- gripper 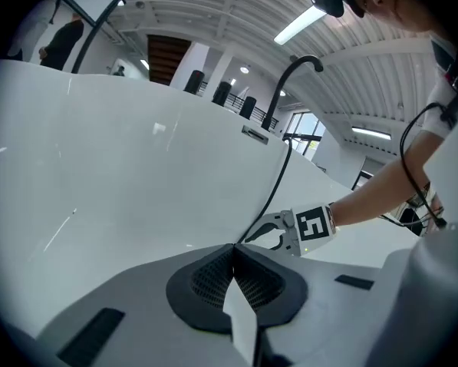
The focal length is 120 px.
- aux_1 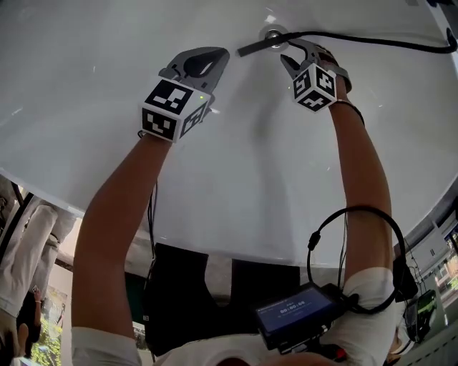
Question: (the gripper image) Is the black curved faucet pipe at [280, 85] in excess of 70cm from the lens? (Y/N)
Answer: N

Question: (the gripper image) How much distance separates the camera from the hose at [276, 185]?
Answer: I'd say 46.5cm.

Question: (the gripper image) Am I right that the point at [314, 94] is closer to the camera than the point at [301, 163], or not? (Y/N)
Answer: N

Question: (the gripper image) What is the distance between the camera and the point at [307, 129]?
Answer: The camera is 595.0cm from the point at [307, 129].

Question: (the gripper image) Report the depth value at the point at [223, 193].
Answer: 40.2cm from the camera.

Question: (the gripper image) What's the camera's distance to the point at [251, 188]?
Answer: About 43.7cm.

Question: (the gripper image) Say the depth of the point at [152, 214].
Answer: 33.8cm or so.

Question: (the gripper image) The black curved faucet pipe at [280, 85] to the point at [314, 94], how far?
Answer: Approximately 383.0cm.

